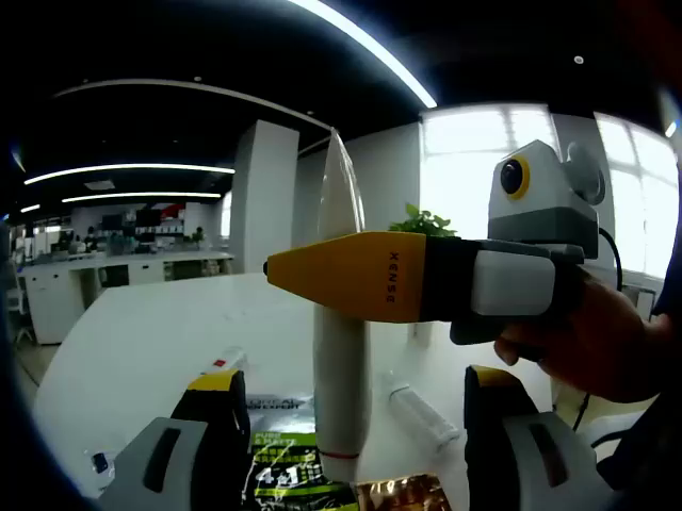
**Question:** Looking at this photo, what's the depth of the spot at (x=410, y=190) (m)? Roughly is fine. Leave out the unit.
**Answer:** 2.5

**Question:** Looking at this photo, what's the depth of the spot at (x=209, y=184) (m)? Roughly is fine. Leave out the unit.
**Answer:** 4.3

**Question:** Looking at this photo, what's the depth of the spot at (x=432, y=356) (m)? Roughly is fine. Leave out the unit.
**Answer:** 0.3

